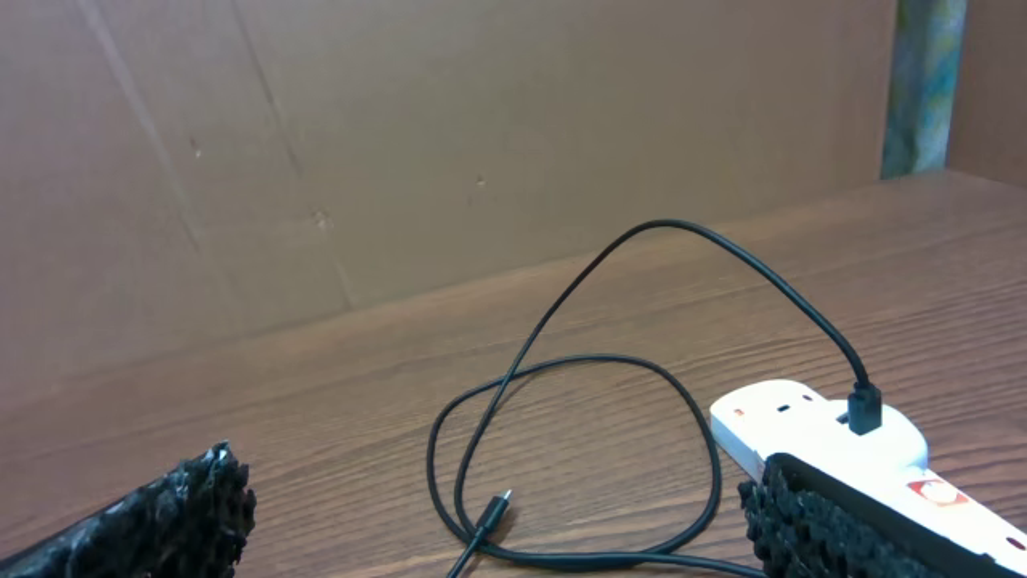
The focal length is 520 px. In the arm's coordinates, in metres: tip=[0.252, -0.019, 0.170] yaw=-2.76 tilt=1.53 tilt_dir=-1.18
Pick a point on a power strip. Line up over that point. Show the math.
Power strip: pixel (799, 431)
Spot straight below the gripper: below the image
Error right in the image ≈ 0.116 m
Error up in the image ≈ 0.129 m
Image right, in the arm's axes = (cos(yaw), sin(yaw)) = (cos(-2.76), sin(-2.76)) = (-0.928, -0.372)
Image up, in the arm's axes = (-sin(yaw), cos(yaw)) = (0.372, -0.928)
Move = error right × image right + error up × image up = 0.116 × (-0.928, -0.372) + 0.129 × (0.372, -0.928) = (-0.060, -0.163) m
Goal = tip + move = (0.252, -0.019) + (-0.060, -0.163) = (0.192, -0.182) m
Distance to move = √((-0.060)² + (-0.163)²) = 0.174 m
Lined up already (within 0.02 m)? 0.174 ≥ 0.02, so no
